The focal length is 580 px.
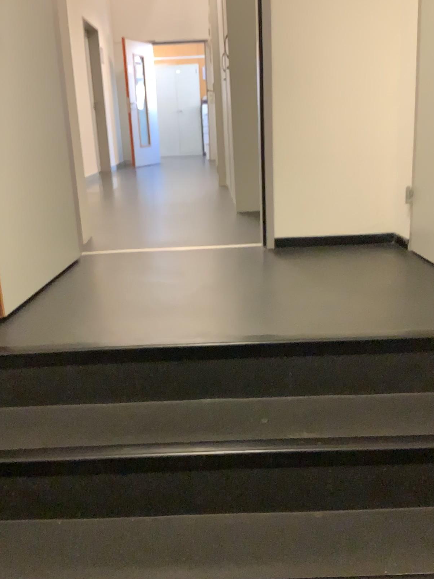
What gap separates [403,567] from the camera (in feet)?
4.09

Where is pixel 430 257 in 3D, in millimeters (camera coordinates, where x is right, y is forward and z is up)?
(854, 2332, 128)

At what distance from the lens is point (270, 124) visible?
2.63 m

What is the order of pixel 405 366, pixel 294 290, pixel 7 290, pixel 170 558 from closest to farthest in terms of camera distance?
1. pixel 170 558
2. pixel 405 366
3. pixel 7 290
4. pixel 294 290

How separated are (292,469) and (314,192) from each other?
163 cm

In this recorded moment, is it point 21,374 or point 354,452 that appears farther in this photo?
point 21,374

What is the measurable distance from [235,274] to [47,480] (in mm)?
1185

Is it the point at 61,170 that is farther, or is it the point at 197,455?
the point at 61,170

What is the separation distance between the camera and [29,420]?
157 centimetres

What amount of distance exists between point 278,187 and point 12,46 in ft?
4.21

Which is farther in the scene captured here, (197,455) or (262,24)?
(262,24)

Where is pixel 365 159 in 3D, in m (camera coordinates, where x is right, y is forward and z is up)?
(0.69, 2.71, 0.60)

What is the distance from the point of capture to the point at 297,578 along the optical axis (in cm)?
124

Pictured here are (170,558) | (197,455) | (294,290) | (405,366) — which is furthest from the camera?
(294,290)

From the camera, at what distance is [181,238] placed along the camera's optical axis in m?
3.09

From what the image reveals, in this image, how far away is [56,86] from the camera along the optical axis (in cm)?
249

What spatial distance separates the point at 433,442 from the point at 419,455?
0.05 m

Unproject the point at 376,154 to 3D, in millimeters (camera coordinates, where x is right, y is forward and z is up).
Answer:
(741, 2698, 627)

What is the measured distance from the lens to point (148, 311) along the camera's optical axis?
6.32ft

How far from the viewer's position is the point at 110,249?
9.55 ft

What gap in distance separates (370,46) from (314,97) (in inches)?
12.8

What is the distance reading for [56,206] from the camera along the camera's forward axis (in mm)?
2439

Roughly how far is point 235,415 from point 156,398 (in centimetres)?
24
